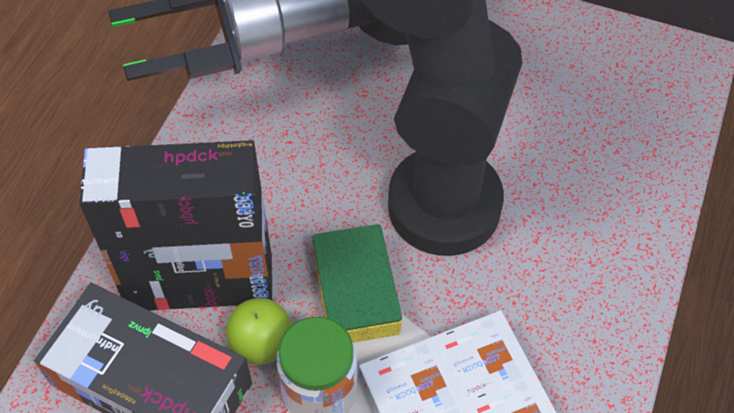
**Question:** Depth check: which is nearer the camera, the surface at (495,12) or the jar at (317,367)?
**Answer:** The jar at (317,367).

**Question:** Give the depth of the box at (139,360) relative to the camera. Report lengths in cm. Round it.
**Answer:** Approximately 90 cm.

**Question:** Which is nearer to us in this shot, the surface at (55,117) or the surface at (372,147)?
**Answer:** The surface at (372,147).

**Question:** camera to the surface at (336,40) distance pls
Report lengths in cm. Round it.
**Answer:** Approximately 118 cm.

**Question:** Please report the distance between the lens and the sponge at (358,282). Report lengths in cm. Round it.
**Answer:** Approximately 96 cm.

